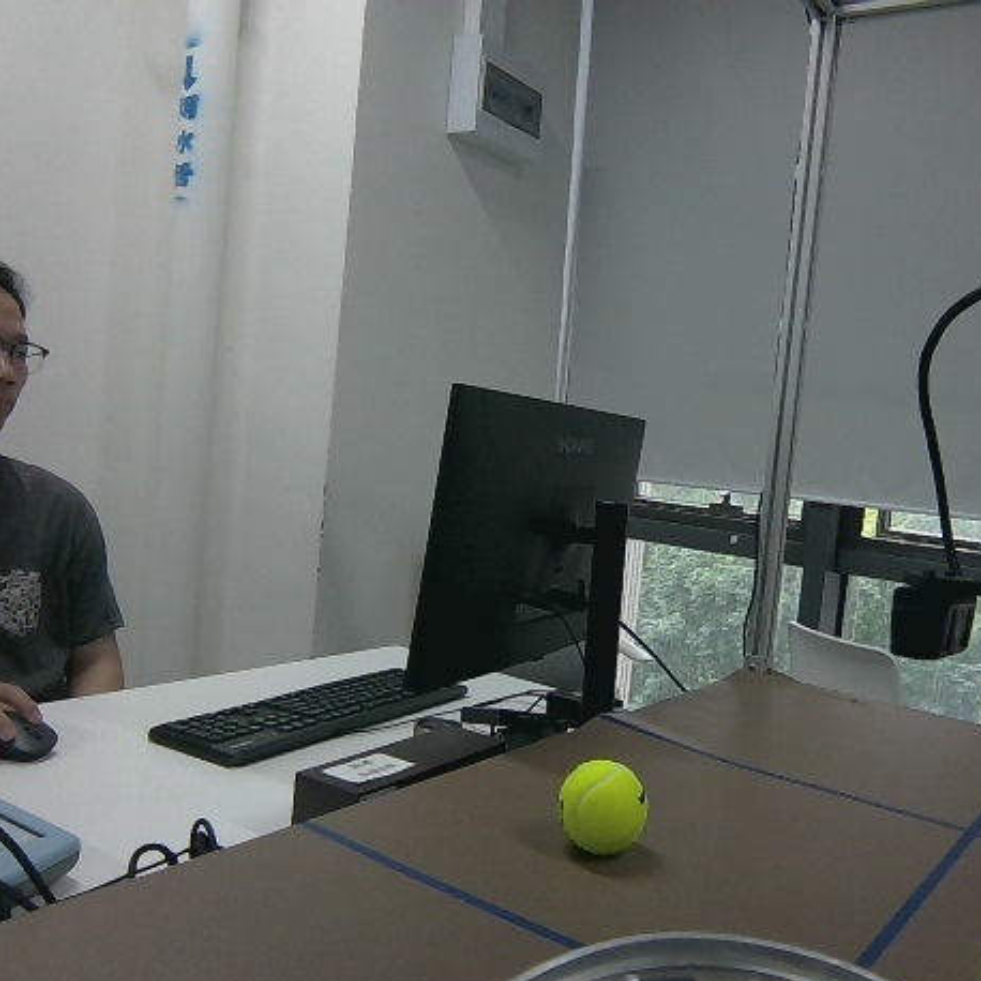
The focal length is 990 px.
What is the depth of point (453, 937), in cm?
59.9
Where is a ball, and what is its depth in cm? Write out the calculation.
Pixel: (605, 808)
Edge pixels: (594, 762), (613, 852)
Size in pixels = √((613 - 594)² + (852 - 762)²) = 92 px
Physical size ≈ 6.5 cm
Distance = focal length · physical size / size in pixels = 990 · 6.5 / 92 = 69.9 cm
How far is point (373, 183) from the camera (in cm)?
232.5
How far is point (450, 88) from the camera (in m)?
2.50
